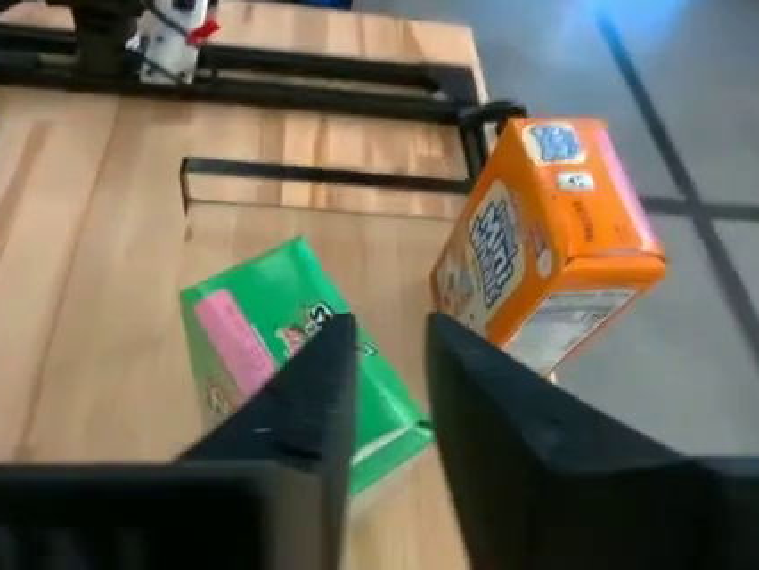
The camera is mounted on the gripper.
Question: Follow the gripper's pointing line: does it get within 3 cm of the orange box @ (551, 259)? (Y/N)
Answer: N

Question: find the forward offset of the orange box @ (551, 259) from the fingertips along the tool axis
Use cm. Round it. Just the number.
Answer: 9

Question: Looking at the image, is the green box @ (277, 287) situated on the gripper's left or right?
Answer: left

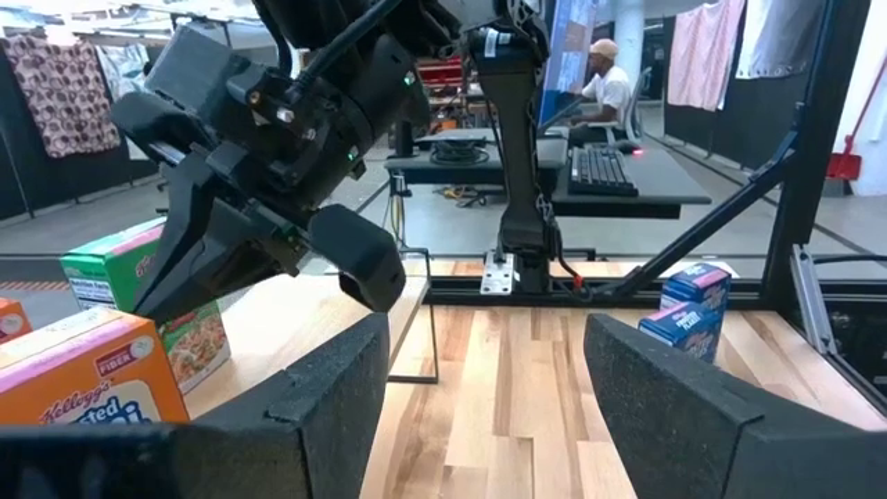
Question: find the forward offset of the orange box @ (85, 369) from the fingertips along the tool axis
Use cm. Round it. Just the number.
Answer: 6

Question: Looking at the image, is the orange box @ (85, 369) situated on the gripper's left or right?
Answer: left

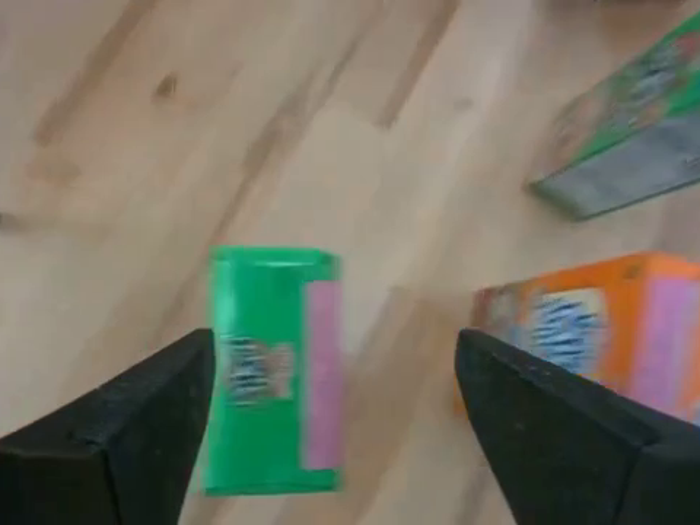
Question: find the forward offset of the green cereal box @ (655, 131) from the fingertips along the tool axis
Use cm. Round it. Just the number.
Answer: 12

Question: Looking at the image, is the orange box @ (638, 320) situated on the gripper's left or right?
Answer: right

